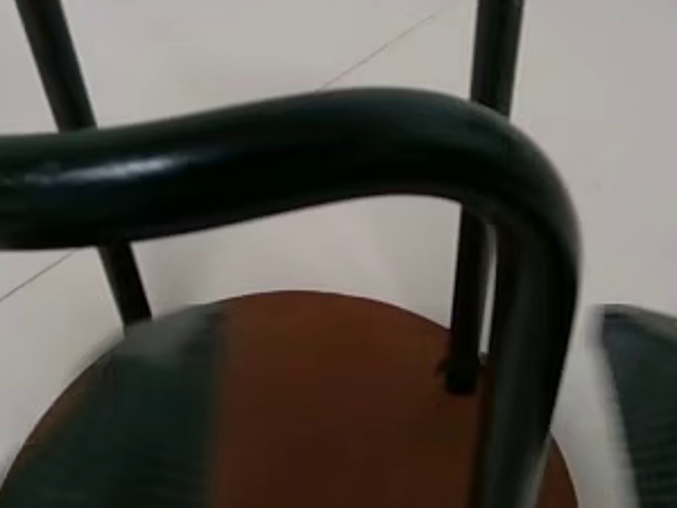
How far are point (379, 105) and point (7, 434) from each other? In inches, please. About 6.3 inches.
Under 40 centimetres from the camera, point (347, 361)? Yes
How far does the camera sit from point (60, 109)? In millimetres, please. It's roughly 139 millimetres from the lens.
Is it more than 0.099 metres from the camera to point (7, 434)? Yes
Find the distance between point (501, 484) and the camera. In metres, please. Somewhere near 0.085 metres.
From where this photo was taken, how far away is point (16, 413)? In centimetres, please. Maybe 19.7 centimetres.
